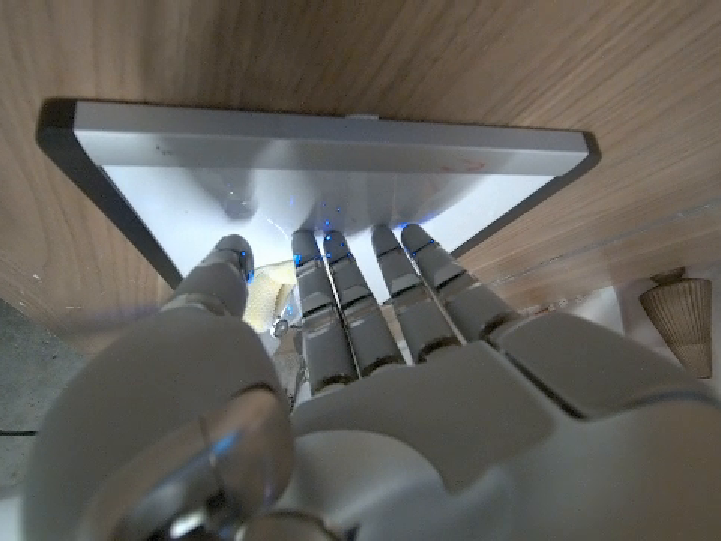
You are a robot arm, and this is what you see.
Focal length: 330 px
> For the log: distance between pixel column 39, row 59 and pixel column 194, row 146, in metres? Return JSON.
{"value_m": 0.043}
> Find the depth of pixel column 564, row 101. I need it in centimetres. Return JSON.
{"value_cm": 14.0}
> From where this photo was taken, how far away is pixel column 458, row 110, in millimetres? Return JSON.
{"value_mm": 135}
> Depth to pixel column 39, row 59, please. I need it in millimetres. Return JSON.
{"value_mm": 90}
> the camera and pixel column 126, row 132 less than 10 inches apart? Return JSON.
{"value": true}
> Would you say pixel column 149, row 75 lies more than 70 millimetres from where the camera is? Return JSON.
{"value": true}
